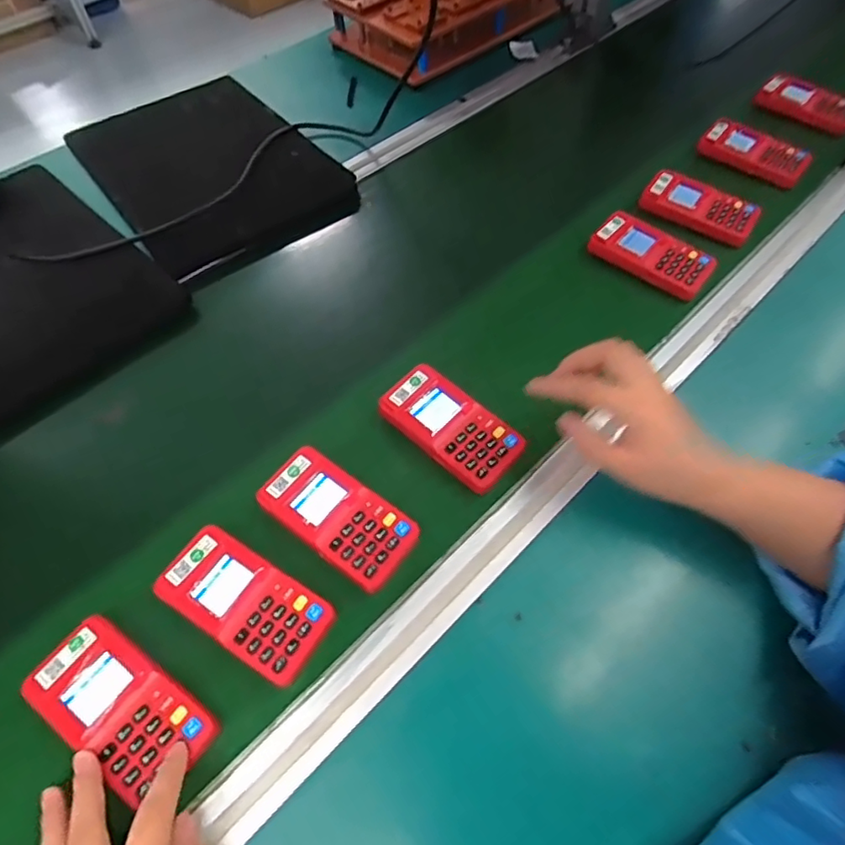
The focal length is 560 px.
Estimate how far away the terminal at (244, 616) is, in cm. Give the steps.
Edge pixels: (175, 557), (313, 652)
Actual span: about 12.1 cm
Span in pixels = sqrt((313 - 175)^2 + (652 - 557)^2) = 168 px
Distance from the camera = focal length * actual span / span in pixels = 560 * 12.1 / 168 = 40.3 cm
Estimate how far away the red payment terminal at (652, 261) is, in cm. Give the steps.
Edge pixels: (597, 228), (705, 282)
Actual span: about 12.8 cm
Span in pixels = sqrt((705 - 597)^2 + (282 - 228)^2) = 121 px
Distance from the camera = focal length * actual span / span in pixels = 560 * 12.8 / 121 = 59.2 cm
